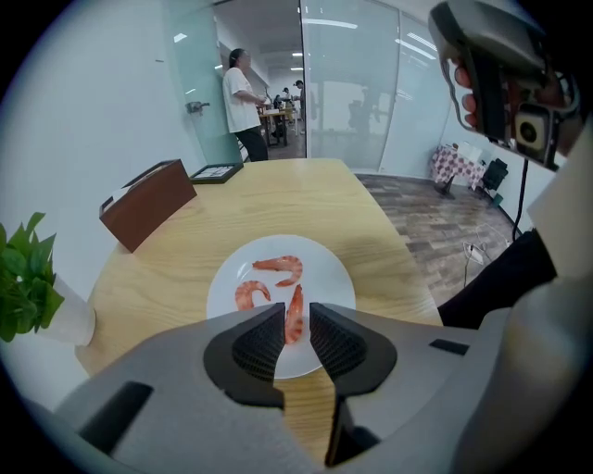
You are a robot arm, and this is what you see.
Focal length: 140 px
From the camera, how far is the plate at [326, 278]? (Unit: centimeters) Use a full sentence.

Seen from the camera, the plate at [326, 278] lies at a depth of 14.8 centimeters.

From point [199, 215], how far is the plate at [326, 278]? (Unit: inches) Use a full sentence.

Measured in 3D, the distance from point [199, 215] to the plate at [326, 278] is 10.2 inches.

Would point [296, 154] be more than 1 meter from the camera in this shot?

Yes.

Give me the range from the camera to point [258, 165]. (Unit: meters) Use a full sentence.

From the viewpoint of this photo, point [258, 165] is 0.402 meters away.

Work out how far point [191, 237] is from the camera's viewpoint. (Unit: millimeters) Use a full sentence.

From where the picture was taken, point [191, 237] is about 205 millimeters away.

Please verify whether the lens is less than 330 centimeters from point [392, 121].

Yes.

